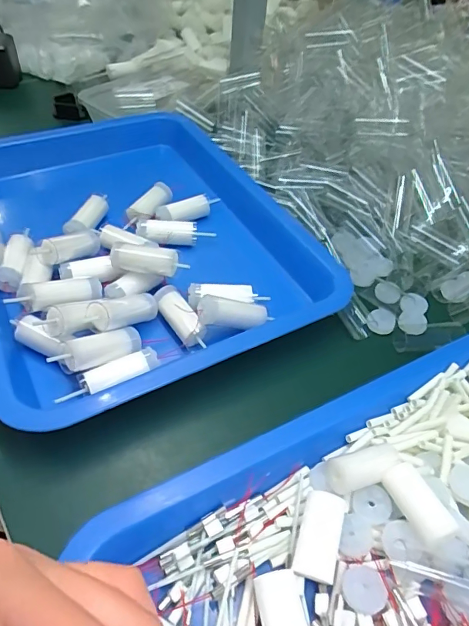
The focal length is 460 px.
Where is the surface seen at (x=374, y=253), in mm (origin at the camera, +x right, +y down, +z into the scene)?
(126, -53, 412)

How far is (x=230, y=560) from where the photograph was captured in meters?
0.230

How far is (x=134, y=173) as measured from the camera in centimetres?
51.6

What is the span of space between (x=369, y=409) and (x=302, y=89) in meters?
0.363

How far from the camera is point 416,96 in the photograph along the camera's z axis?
0.463 metres

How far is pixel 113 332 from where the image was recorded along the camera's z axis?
0.307 m

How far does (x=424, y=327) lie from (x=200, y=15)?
696 mm

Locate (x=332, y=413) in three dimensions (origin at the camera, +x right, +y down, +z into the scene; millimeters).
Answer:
(58, 60, 271)

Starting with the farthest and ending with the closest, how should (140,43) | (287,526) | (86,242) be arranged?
1. (140,43)
2. (86,242)
3. (287,526)

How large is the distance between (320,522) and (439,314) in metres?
0.214

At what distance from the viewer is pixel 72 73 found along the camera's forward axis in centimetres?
59.4

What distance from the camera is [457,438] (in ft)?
0.896

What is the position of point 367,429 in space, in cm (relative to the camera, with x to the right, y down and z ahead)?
(8.1, 7.1, 27.9)

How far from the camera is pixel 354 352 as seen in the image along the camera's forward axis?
1.148ft

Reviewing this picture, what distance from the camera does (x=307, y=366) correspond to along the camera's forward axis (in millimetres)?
332

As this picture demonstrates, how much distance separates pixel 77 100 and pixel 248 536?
518mm

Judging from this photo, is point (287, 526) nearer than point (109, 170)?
Yes

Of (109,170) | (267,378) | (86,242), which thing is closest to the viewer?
(267,378)

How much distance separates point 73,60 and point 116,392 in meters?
0.496

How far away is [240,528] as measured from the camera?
24.5cm

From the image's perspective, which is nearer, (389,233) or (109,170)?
(389,233)

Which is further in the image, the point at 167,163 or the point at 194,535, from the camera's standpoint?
the point at 167,163

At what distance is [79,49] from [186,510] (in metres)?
0.610
